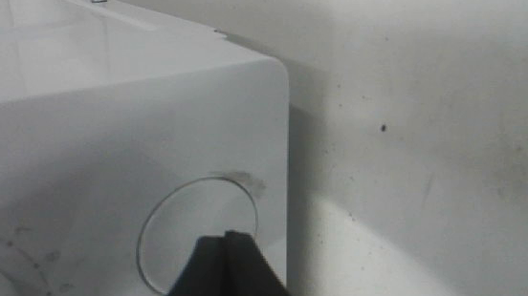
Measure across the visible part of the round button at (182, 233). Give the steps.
True size: about 3.4 cm
Endpoints: (137, 262), (248, 192)
Size in the image = sqrt((248 - 137)^2 + (262 - 192)^2) = 131 px
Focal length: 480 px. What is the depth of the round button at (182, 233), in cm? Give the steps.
Depth = focal length * true size / size in the image = 480 * 3.4 / 131 = 12.5 cm
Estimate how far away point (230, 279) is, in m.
0.095
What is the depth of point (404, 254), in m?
0.126
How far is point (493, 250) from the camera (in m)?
0.103
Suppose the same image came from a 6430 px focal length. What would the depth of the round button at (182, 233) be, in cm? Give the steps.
Depth = focal length * true size / size in the image = 6430 * 3.4 / 131 = 166.9 cm
